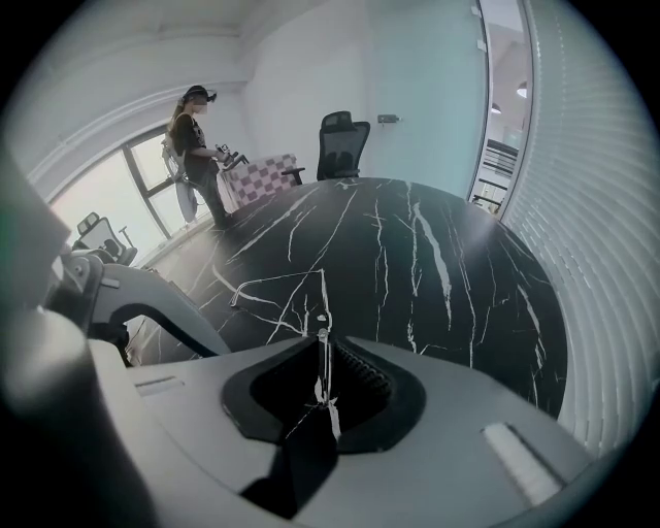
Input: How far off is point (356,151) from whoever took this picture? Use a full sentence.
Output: The z-distance from the camera to point (356,151) is 114.0 cm.
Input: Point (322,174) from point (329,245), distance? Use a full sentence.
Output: Going straight from point (322,174) to point (329,245) covers 143.4 cm.
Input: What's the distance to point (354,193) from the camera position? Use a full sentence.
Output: Point (354,193) appears at a camera distance of 42.5 cm.
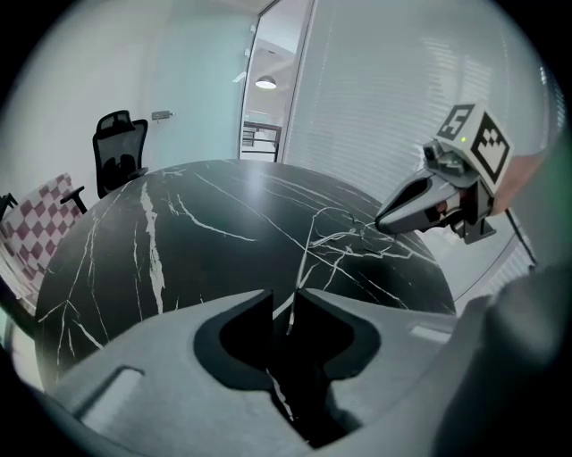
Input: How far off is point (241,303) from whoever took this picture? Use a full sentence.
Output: The z-distance from the camera to point (241,303) is 8.4 cm.
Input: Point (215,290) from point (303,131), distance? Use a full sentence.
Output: Going straight from point (215,290) to point (303,131) covers 79.3 cm.
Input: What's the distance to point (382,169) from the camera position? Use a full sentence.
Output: Point (382,169) appears at a camera distance of 41.0 cm.
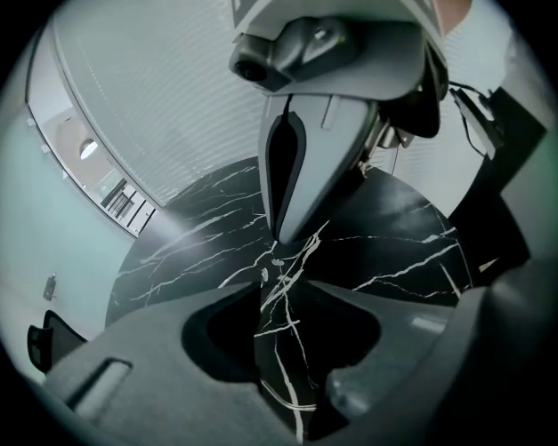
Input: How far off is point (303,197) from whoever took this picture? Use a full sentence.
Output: The z-distance from the camera to point (303,197) is 9.2 cm.
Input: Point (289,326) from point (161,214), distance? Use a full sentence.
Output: Going straight from point (289,326) to point (161,214) covers 47.3 cm.
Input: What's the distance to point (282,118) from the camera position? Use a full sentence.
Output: Point (282,118) appears at a camera distance of 8.9 cm.
